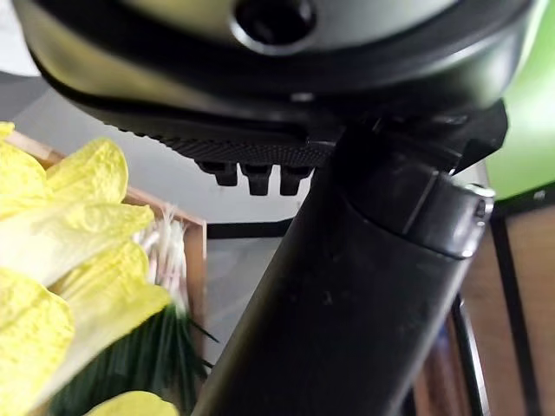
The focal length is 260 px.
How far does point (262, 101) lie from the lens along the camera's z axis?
0.047m

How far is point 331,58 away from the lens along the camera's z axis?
4.1 cm

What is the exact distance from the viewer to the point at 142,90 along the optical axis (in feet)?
0.151

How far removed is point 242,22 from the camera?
0.124ft

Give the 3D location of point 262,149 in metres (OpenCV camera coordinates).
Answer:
(-0.008, -0.022, 0.080)

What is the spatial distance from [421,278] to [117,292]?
0.354 m

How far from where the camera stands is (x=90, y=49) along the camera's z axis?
40mm

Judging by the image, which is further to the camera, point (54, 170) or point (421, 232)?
point (54, 170)

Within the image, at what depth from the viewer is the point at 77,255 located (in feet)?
0.845

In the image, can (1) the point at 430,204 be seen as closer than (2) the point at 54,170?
Yes

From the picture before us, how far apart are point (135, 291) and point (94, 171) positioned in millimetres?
152

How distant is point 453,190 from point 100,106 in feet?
0.230

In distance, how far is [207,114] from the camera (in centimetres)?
5.0

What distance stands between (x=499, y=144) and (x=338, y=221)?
39mm

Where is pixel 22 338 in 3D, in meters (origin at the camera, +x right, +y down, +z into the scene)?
(-0.188, 0.083, 0.177)

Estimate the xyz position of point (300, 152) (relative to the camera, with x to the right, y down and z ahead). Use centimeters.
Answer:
(0.4, -2.2, 8.0)

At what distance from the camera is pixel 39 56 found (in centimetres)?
4.4

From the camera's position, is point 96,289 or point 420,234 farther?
point 96,289

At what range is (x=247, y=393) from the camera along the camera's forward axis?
53 millimetres

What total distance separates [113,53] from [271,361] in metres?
0.062

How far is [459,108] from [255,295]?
0.189 ft
